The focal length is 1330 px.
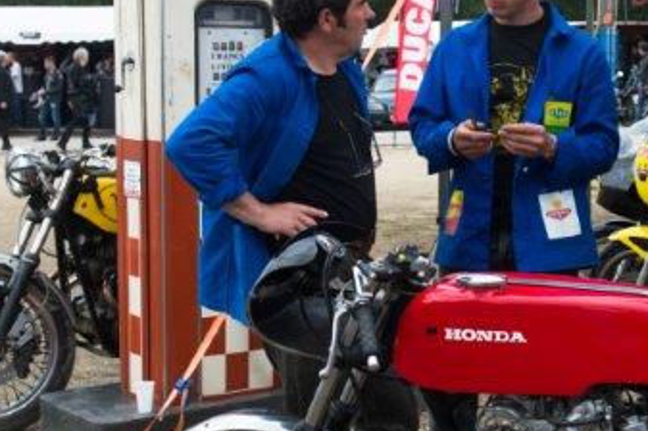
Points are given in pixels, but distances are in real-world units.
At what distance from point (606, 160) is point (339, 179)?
797mm

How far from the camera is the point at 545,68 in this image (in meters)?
3.89

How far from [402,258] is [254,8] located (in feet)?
7.90

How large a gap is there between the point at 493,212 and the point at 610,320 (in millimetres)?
1249

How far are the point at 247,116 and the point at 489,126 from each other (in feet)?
2.43

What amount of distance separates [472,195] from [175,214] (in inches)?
59.6

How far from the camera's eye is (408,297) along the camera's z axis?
9.72 feet

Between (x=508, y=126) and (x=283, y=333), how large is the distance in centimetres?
92

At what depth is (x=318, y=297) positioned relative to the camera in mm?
3240

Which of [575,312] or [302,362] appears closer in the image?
[575,312]

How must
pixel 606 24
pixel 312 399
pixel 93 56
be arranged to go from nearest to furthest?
pixel 312 399 < pixel 606 24 < pixel 93 56

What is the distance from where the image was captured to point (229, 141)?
3626 millimetres

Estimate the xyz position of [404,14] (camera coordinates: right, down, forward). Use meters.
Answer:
(0.63, -1.56, 10.30)

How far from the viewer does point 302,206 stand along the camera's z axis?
3694 millimetres

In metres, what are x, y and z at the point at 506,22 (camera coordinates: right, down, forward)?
(0.55, -0.58, 3.95)

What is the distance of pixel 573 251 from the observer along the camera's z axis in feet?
12.7

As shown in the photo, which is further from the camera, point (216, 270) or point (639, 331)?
point (216, 270)

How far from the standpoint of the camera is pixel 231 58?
5054 mm

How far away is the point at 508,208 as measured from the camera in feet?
12.8

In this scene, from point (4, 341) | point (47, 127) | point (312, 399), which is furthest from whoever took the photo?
point (47, 127)

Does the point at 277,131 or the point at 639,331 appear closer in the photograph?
the point at 639,331

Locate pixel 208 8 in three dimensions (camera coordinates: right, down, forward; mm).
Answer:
(-421, -766, 5032)

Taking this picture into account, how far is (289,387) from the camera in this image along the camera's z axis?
3764mm
